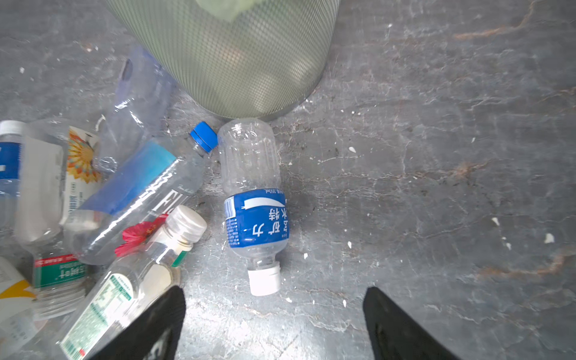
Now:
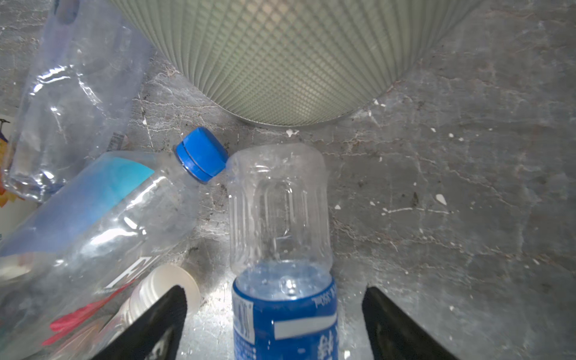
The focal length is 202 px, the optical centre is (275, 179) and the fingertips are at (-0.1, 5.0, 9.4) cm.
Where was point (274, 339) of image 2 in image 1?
[244, 209]
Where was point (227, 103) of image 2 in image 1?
[216, 109]
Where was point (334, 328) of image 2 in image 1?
[280, 208]
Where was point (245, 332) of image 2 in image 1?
[230, 214]
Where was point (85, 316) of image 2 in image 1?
[141, 234]
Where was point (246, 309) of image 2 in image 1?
[230, 202]
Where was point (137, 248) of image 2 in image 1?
[170, 186]
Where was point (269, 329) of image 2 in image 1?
[242, 205]
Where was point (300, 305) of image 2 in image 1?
[258, 191]
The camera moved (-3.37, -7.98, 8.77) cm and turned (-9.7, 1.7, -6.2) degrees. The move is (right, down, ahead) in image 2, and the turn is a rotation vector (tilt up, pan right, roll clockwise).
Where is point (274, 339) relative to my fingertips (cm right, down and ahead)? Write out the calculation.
In image 1: (244, 209)
Lens distortion: small
With the camera's turn undone = (244, 209) rotated by (9.7, -1.7, 6.2) degrees = (237, 171)
Shift in y = 171 − 339 = -168 px
Pixels from centre = 171 − 179 = -8 px
Depth = (focal length × move down − pixels from centre × move ahead) ÷ shift = (202 × (-7.98) − (-8) × 8.77) ÷ (-168) = (-1611.96 − (-70.16)) ÷ (-168) = -1541.8 ÷ (-168) = 9.2 cm
Right of the camera ≈ -0.1 cm
Down from the camera ≈ 6.8 cm
Offset = (right, down, depth) − fingertips = (-0.1, 6.8, 9.2) − (-0.1, 5.0, 9.4) = (0.0, 1.8, -0.2) cm
Between the fingers? maybe
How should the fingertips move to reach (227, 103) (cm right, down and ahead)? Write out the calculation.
In image 1: (216, 109)
Lens distortion: small, but non-square pixels can throw off triangulation
Estimated depth ≈ 13.4 cm
Right of the camera ≈ -3.2 cm
Down from the camera ≈ -4.7 cm
Offset = (right, down, depth) − fingertips = (-3.2, -4.7, 13.4) − (-0.1, 5.0, 9.4) = (-3.1, -9.7, 4.0) cm
Between the fingers? no
